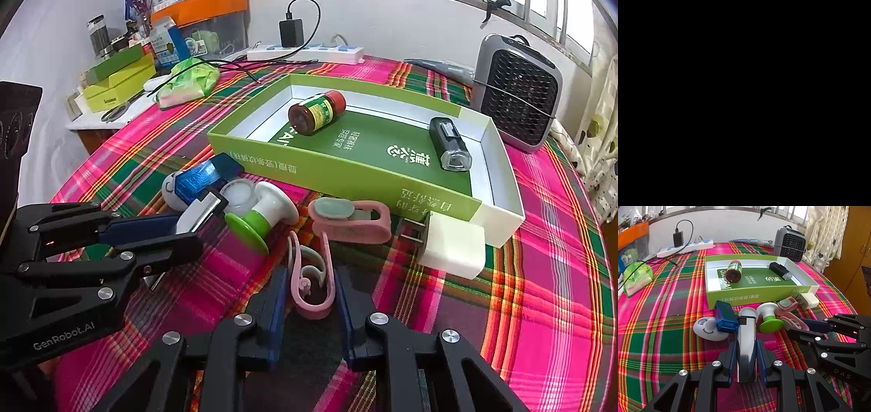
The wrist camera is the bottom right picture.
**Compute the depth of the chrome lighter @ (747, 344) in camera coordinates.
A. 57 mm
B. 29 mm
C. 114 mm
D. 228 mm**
C.

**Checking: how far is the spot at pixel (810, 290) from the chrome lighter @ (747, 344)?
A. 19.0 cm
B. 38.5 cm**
A.

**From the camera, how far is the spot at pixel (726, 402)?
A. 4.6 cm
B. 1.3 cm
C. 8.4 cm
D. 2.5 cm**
C.

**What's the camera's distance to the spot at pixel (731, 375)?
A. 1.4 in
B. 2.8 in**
B.

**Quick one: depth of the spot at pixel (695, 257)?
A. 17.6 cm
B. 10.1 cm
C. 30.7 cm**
C.

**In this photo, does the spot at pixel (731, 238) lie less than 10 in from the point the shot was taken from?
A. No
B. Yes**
A.

